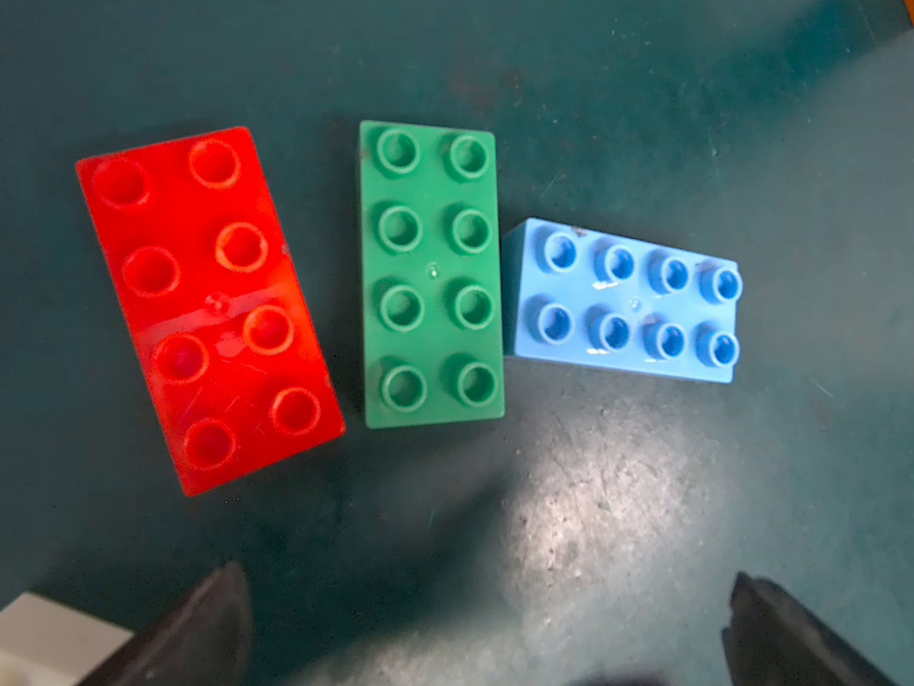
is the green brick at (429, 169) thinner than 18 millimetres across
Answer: No
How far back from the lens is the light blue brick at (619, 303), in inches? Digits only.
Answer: 4.9
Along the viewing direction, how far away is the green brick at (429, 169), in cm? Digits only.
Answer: 11.4
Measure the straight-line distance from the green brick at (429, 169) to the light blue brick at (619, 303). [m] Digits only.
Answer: 0.055
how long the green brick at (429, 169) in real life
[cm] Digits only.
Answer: 6.2
